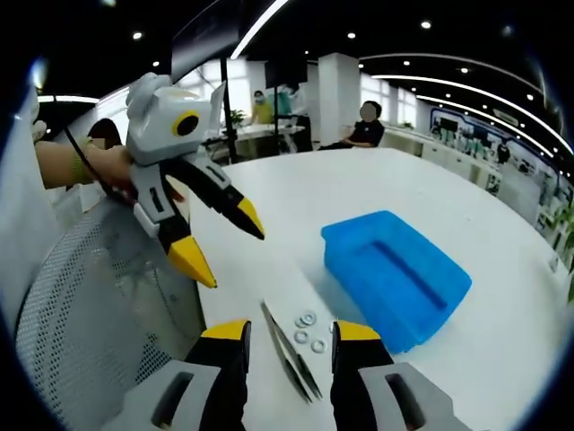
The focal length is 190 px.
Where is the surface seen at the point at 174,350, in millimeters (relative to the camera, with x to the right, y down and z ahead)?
(-117, 123, 138)

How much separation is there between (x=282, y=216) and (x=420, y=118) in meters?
7.036

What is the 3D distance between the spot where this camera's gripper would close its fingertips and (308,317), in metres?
0.067

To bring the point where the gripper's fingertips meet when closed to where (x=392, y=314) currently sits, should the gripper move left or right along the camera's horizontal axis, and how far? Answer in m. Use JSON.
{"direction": "right", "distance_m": 0.083}

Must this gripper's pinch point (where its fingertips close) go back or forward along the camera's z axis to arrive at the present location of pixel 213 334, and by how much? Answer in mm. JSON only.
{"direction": "back", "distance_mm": 44}

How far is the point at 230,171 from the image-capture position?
0.595 metres

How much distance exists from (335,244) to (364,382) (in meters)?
0.163

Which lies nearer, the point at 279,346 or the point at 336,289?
the point at 279,346

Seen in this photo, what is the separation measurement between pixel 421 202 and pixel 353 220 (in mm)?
302

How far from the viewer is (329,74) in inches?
109.37

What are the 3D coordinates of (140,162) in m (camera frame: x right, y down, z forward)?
(-0.130, -0.059, 0.120)

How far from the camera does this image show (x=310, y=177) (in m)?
0.518

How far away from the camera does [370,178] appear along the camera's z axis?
1.700 feet

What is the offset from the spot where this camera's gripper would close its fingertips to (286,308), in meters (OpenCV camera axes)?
(-0.007, 0.023, 0.068)

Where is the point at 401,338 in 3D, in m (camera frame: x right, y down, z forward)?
(0.096, 0.093, 0.123)

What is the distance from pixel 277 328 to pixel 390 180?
1.722 ft

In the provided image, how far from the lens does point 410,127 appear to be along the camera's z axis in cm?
388.5

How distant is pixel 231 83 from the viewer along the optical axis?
2.925 m

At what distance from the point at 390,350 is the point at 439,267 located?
117 mm

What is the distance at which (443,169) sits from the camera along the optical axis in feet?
2.353

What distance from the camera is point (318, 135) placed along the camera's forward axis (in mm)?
4036

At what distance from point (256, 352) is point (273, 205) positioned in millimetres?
286

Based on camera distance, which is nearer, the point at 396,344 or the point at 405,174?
the point at 396,344

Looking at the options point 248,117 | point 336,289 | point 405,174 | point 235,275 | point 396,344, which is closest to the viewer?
point 396,344

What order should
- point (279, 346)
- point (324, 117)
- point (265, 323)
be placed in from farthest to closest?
1. point (324, 117)
2. point (265, 323)
3. point (279, 346)

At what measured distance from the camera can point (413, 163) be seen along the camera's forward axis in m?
0.726

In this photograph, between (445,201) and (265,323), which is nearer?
(265,323)
